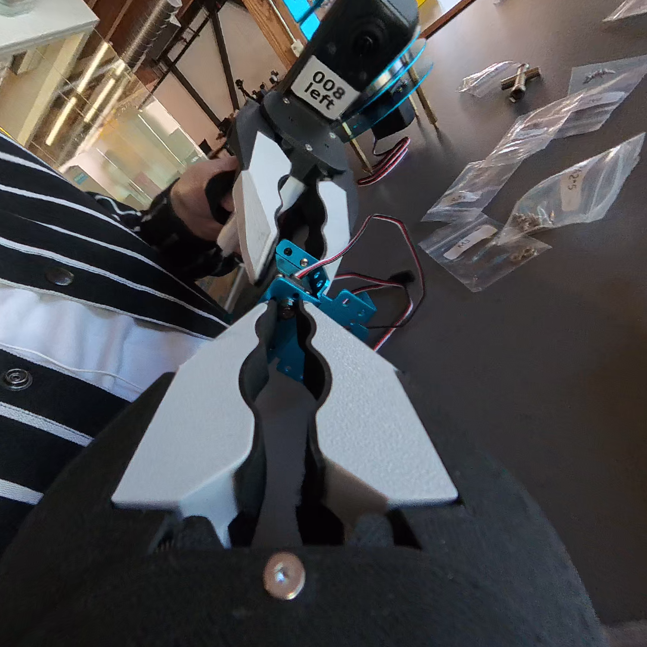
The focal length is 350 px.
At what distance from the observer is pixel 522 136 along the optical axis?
0.812 ft

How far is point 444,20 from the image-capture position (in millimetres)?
1971

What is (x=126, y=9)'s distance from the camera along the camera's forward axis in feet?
15.832

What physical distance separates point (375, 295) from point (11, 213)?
0.250m

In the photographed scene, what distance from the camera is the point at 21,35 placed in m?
2.405

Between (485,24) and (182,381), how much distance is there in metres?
0.577

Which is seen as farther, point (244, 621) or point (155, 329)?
point (155, 329)

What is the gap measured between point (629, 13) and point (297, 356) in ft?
1.115

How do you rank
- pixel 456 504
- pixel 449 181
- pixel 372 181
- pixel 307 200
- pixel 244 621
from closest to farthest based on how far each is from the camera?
pixel 244 621 → pixel 456 504 → pixel 307 200 → pixel 449 181 → pixel 372 181

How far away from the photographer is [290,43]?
2.978 m

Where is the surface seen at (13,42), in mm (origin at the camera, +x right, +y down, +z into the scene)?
(-2232, -2010, 2336)

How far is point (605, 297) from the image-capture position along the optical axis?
0.150 metres

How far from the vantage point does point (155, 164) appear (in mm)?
3544

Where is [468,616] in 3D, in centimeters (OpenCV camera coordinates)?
(1.9, 3.9, 4.7)

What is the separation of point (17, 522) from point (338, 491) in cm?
17.3

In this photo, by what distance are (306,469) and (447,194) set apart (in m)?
0.213

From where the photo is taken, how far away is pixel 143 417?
7.7 centimetres

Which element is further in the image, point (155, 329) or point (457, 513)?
point (155, 329)

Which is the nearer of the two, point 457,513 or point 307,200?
point 457,513

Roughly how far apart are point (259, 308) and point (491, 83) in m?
0.337

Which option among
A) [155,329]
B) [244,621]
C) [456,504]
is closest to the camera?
[244,621]

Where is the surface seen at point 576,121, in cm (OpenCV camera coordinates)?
(15.2, -12.3, 23.2)

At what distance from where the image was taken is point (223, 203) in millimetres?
247
